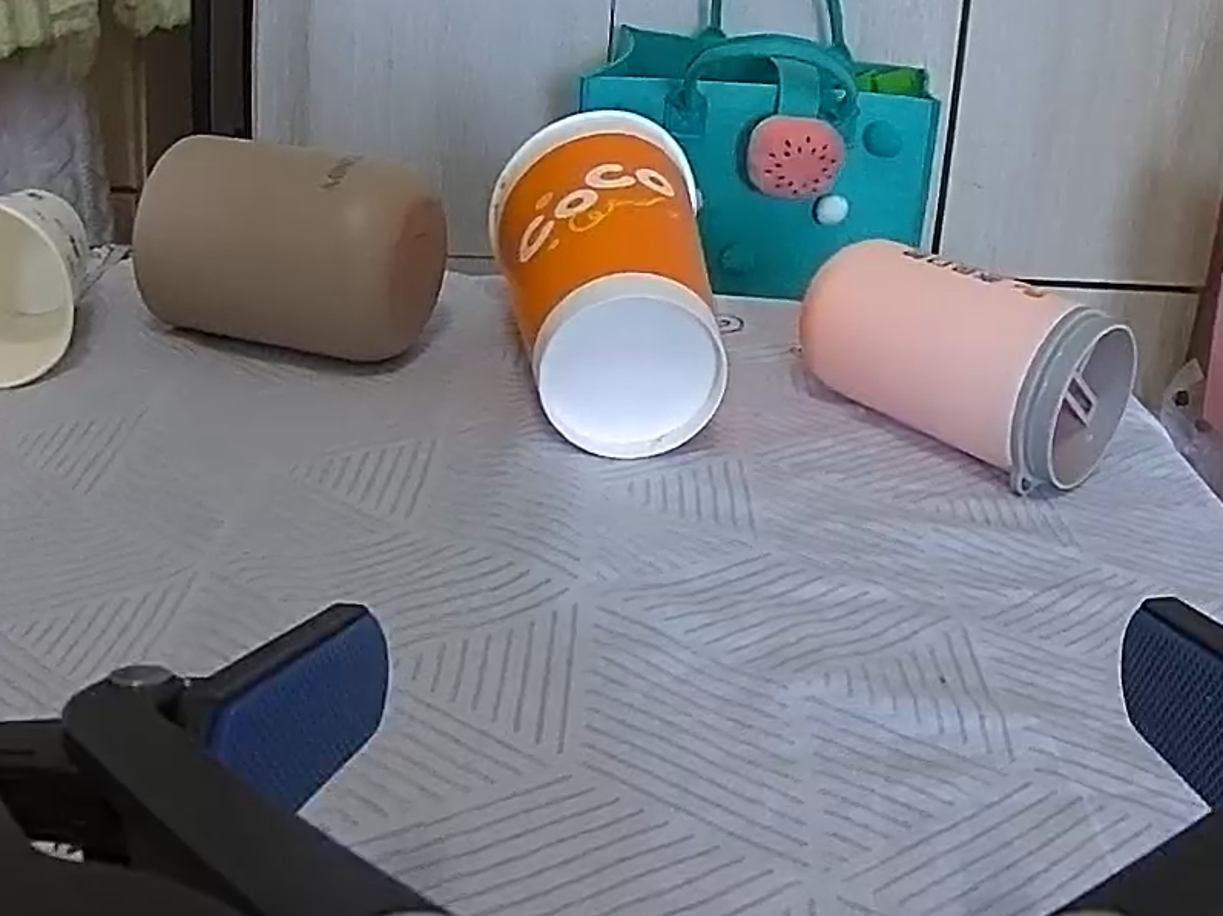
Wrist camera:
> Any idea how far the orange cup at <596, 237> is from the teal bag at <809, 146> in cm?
About 56.5 cm, straight-line.
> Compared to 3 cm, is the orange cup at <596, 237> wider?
Yes.
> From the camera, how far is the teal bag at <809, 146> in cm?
90.8 cm.
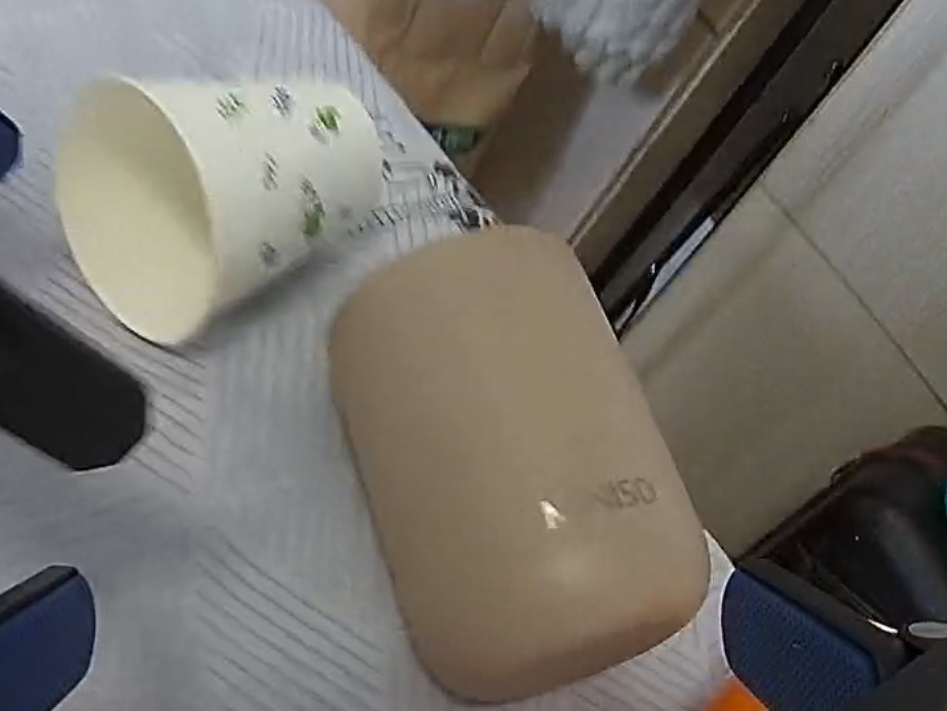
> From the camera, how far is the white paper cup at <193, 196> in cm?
26.0 cm.
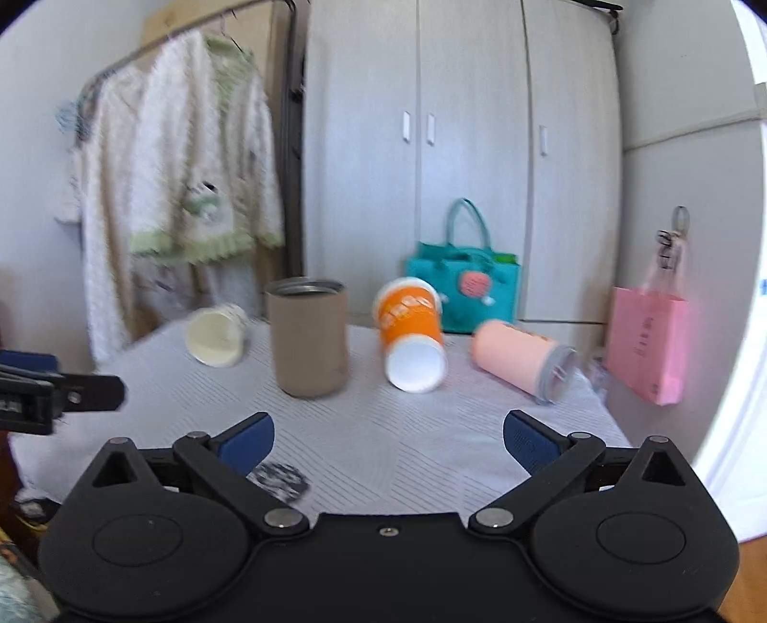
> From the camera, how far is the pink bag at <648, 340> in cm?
76.1 cm.
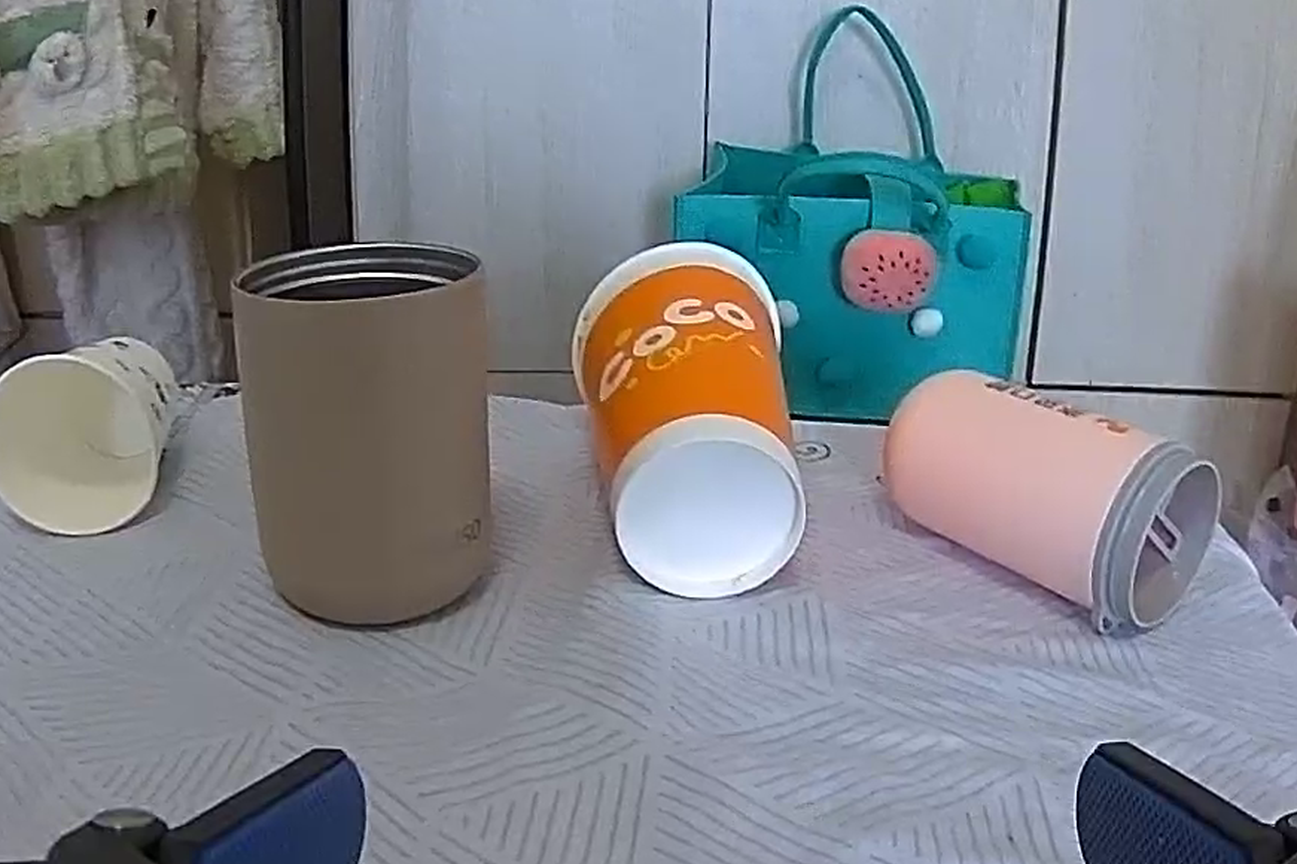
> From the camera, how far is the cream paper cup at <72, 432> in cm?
36.0 cm.
